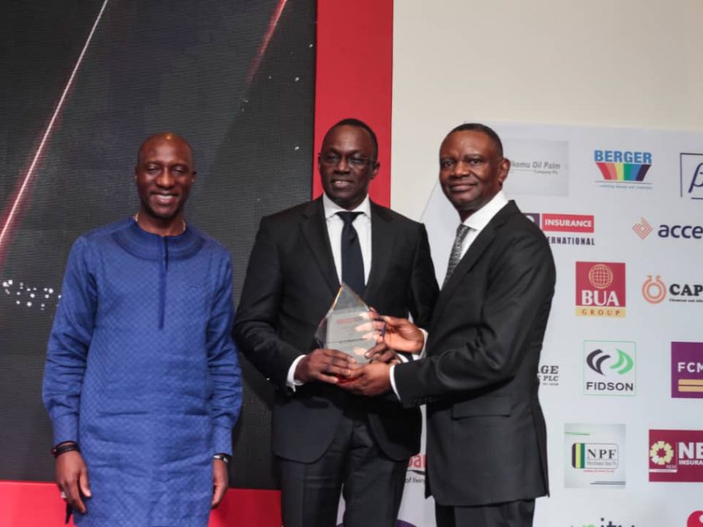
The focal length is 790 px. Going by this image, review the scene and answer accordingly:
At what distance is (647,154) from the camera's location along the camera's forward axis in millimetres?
4149

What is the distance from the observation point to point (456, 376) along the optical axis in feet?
7.76

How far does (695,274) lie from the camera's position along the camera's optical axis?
4.12 meters

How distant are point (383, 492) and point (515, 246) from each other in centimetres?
94

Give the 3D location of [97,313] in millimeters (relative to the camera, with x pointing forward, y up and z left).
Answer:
(2494, -160, 809)

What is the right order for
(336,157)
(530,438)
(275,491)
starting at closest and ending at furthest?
(530,438) < (336,157) < (275,491)

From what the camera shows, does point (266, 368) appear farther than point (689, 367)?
No

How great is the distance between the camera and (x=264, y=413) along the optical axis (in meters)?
3.76

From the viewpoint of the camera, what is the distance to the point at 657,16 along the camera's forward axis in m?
4.26

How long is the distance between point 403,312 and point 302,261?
0.41m

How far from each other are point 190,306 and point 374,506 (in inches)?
35.7

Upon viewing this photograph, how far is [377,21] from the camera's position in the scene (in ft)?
13.2

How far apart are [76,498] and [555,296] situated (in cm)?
254

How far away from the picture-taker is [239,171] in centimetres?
386

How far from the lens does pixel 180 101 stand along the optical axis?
3.87 m

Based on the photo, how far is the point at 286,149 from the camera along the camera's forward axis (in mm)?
3891

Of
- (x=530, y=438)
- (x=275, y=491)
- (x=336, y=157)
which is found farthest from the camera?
(x=275, y=491)

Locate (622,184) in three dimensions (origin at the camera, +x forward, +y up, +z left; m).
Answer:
(4.10, 0.41, -1.40)

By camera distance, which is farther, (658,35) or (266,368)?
(658,35)

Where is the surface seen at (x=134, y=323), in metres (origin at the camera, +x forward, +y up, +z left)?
(2.46, -0.19, 0.68)

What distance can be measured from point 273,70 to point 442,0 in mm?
967

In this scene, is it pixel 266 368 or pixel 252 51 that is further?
pixel 252 51

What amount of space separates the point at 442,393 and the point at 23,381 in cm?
224
